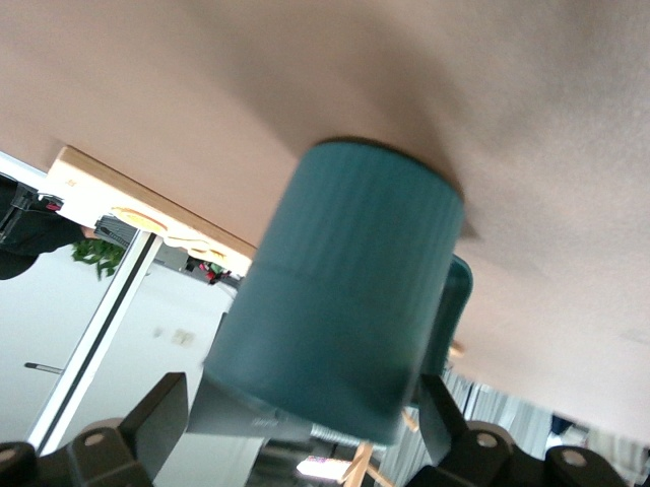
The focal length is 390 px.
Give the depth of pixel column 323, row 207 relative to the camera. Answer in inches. 5.5 in
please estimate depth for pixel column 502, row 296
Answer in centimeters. 26.6 cm
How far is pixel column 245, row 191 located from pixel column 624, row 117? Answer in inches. 8.7 in
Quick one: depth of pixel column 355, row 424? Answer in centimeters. 12.1 cm
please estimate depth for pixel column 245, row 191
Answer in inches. 10.7 in
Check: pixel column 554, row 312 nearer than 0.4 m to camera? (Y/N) Y
